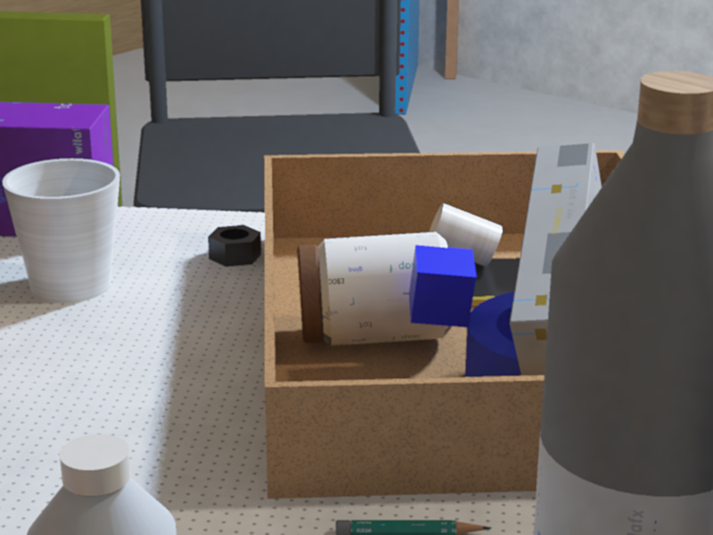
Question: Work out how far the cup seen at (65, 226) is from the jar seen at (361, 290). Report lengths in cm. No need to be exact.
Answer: I'd say 24 cm.

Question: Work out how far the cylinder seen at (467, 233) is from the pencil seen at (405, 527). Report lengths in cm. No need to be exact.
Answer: I'd say 35 cm.

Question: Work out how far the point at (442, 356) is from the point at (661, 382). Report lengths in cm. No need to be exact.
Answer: I'd say 46 cm.

